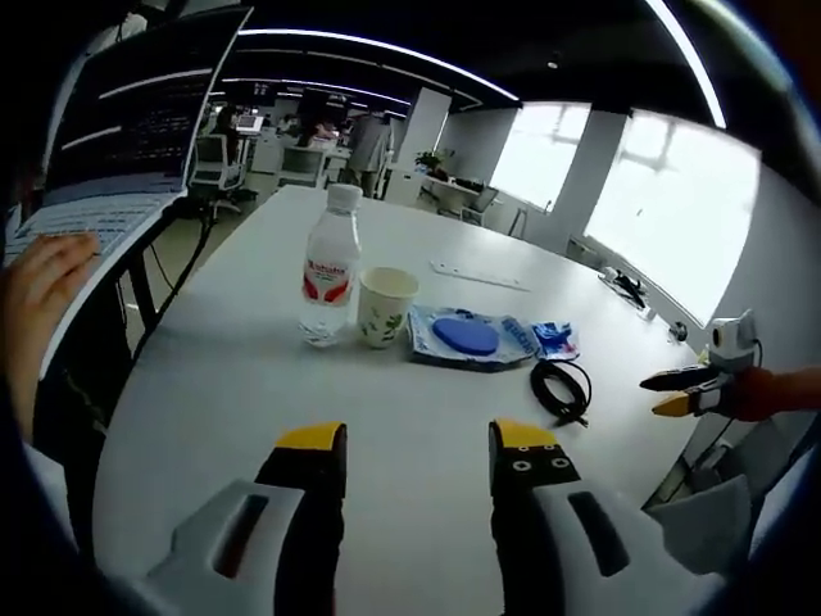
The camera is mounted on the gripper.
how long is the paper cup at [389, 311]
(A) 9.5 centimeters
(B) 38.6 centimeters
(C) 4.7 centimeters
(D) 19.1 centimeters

A

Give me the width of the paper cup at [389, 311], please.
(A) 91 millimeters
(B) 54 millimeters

B

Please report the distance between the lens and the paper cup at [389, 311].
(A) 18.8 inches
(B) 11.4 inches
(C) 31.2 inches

B

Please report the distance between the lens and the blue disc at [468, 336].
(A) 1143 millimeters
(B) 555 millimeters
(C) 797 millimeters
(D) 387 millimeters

D

